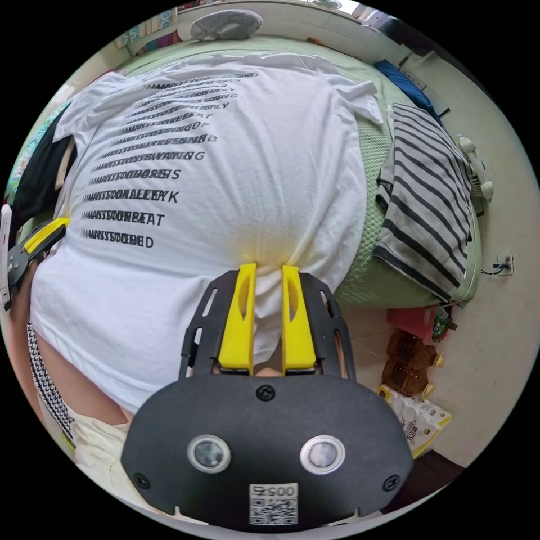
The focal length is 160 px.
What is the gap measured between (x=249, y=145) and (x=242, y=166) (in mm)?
30

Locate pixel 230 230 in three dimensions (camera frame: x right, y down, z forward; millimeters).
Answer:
(-37, -39, 136)

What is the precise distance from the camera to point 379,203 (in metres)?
0.149

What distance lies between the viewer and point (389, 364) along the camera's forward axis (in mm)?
666

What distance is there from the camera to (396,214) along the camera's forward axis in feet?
0.468

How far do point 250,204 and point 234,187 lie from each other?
2.3cm

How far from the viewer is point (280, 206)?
0.134 metres

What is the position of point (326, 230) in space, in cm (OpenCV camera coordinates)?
(5.2, -4.0, 14.1)

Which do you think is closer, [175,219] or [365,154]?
[175,219]

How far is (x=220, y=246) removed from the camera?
141mm

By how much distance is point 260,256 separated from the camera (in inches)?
5.58

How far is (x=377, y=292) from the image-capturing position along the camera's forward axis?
18.9 centimetres

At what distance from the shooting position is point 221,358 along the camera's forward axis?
60 millimetres

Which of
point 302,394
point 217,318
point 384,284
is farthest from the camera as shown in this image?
point 384,284

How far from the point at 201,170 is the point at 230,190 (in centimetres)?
4.1

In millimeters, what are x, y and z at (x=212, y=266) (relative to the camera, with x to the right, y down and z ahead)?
(-58, -6, 147)

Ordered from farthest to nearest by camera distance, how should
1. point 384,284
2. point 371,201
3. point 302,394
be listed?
point 384,284 > point 371,201 > point 302,394

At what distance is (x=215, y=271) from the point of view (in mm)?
148

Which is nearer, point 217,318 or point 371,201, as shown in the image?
point 217,318

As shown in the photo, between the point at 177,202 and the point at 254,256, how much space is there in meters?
0.093

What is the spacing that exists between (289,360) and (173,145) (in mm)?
231

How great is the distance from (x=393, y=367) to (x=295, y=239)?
1003mm

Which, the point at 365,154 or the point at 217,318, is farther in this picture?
the point at 365,154
